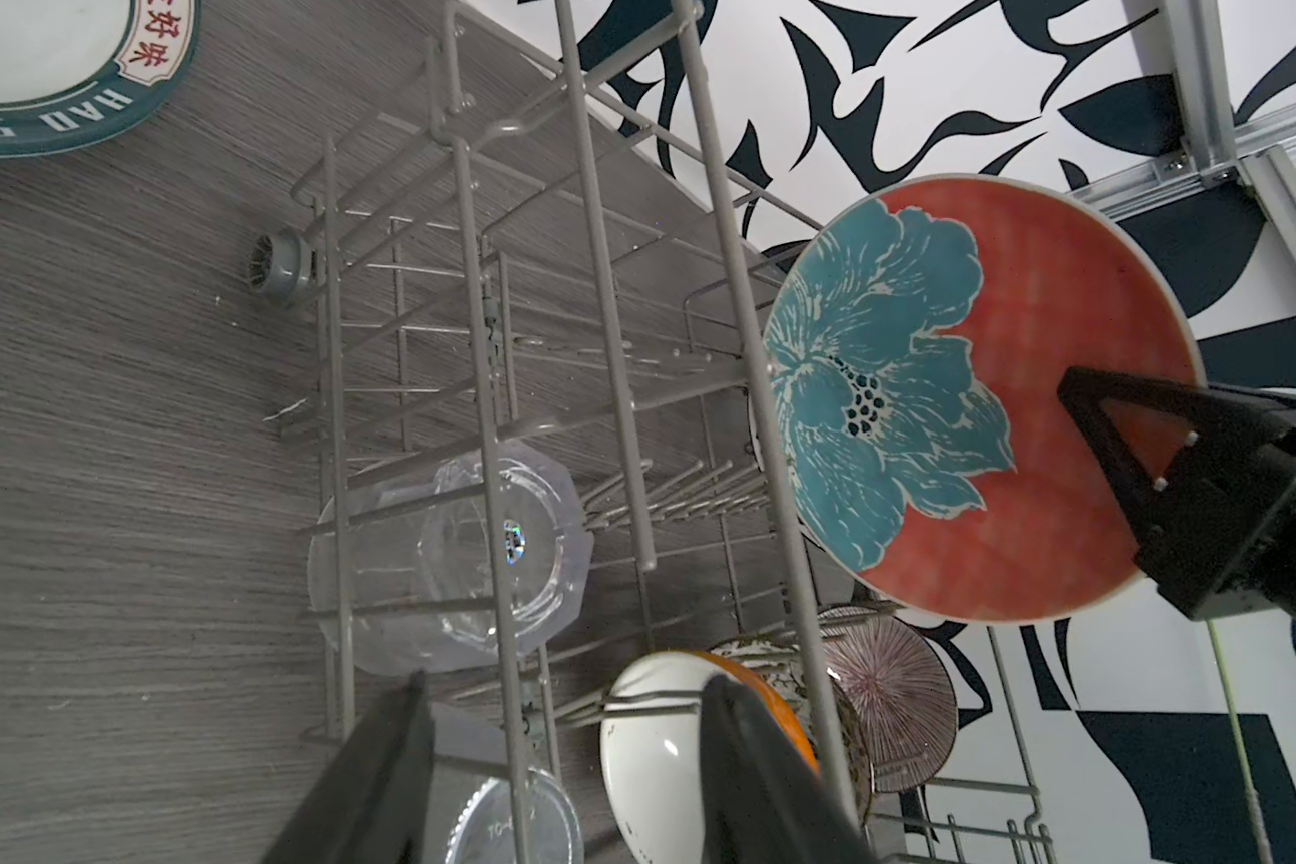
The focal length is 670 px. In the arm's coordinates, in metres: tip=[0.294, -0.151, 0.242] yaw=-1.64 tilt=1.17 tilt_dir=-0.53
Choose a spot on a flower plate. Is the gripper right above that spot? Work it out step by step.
Flower plate: pixel (929, 391)
Where the gripper would land: (555, 727)
Error right in the image ≈ 0.313 m
Error up in the image ≈ 0.159 m
Image right, in the arm's axes = (cos(yaw), sin(yaw)) = (cos(-1.64), sin(-1.64)) = (-0.069, -0.998)
Image up, in the arm's axes = (-sin(yaw), cos(yaw)) = (0.998, -0.069)
Move = error right × image right + error up × image up = 0.313 × (-0.069, -0.998) + 0.159 × (0.998, -0.069) = (0.137, -0.323) m
New position = tip + move = (0.294, -0.151) + (0.137, -0.323) = (0.431, -0.474) m
Distance to move = √(0.137² + (-0.323)²) = 0.351 m
Lined up (within 0.02 m)? 0.351 ≥ 0.02, so no
